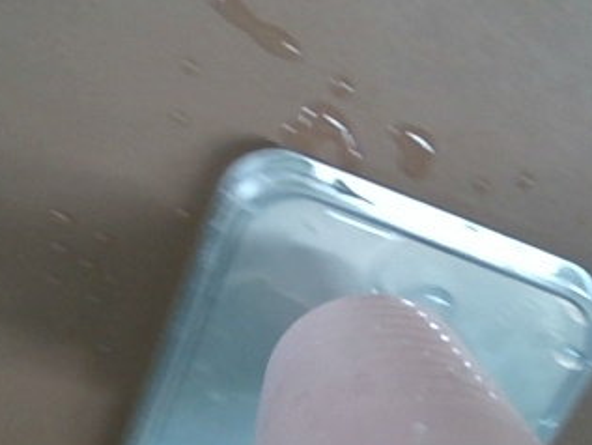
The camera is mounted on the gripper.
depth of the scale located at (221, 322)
0.238 m
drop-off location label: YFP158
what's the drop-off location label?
YFP158
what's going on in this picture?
a pinkish, ridged, fingertip-like thing is over a shiny silvery object with rounded corners, on a brown surface dotted with drops of liquid.
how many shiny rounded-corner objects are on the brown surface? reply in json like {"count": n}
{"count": 1}
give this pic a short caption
fingertip-like tip over a shiny object
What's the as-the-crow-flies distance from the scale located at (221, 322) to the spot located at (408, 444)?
0.128 m
